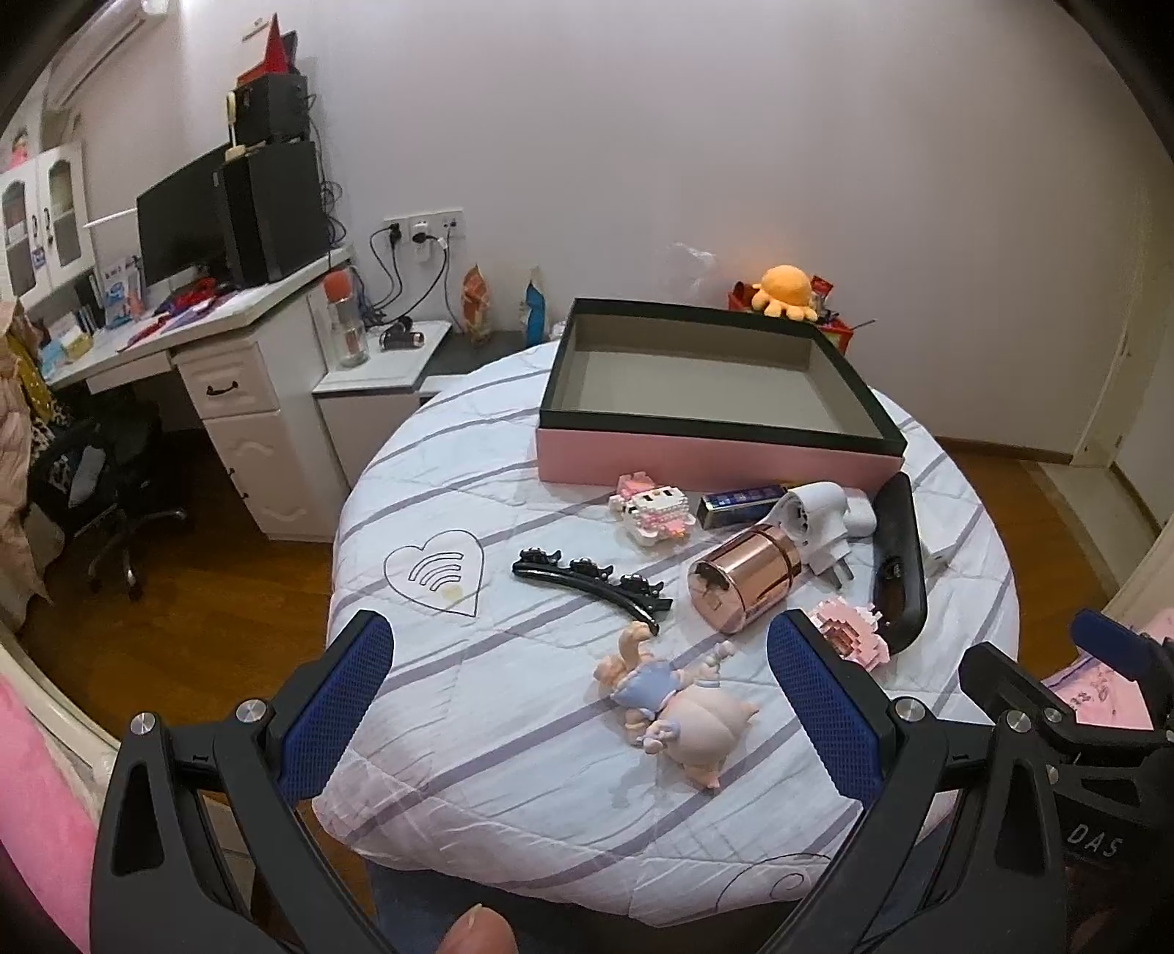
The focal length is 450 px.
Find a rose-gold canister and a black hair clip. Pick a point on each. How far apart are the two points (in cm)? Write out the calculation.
Rose-gold canister: at (752, 571), depth: about 22.2 cm
Black hair clip: at (633, 594), depth: about 24.7 cm
Offset across the image: about 6.2 cm
Depth offset = 24.7 - 22.2 = 2.5 cm
Straight-line distance = sqrt(offset across the image^2 + depth offset^2) = sqrt(6.2^2 + 2.5^2) = 6.7 cm
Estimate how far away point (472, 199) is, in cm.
106.1
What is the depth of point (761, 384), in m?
0.443
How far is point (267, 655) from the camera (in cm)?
92.5
